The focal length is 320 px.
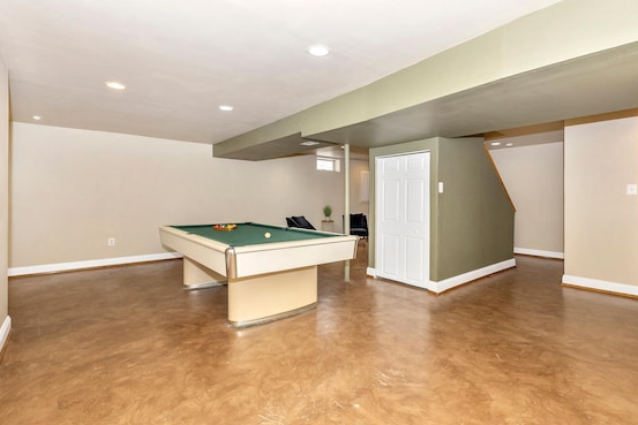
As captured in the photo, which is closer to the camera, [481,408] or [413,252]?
[481,408]

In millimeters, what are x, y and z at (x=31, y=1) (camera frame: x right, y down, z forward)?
(-1720, -1267, 1933)

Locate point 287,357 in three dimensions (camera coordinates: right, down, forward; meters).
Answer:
(-0.24, 1.14, 2.52)

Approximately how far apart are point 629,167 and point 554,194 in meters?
2.75

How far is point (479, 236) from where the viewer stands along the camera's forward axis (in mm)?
4856

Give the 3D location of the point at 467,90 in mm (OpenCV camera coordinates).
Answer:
(1112, -913, 2334)

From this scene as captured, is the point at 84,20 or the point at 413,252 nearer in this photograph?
the point at 84,20

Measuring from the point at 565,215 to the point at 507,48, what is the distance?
360 centimetres

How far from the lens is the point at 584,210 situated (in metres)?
4.36

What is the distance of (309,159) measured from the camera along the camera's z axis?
27.8 ft

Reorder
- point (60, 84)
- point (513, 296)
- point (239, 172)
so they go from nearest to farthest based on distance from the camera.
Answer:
point (60, 84)
point (513, 296)
point (239, 172)

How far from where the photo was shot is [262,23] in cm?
211

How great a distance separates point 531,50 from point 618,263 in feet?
12.2

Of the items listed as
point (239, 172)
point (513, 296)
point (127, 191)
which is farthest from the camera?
point (239, 172)

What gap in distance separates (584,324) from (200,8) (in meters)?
4.27

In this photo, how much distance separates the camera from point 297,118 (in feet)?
14.1

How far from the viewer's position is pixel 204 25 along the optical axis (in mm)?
2146

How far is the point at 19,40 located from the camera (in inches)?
95.7

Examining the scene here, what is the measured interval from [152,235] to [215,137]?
2.25m

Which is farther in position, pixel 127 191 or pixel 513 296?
pixel 127 191

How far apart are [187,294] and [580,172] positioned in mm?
5667

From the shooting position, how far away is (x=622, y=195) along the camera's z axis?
4.05 meters

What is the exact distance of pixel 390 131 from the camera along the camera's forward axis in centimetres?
380
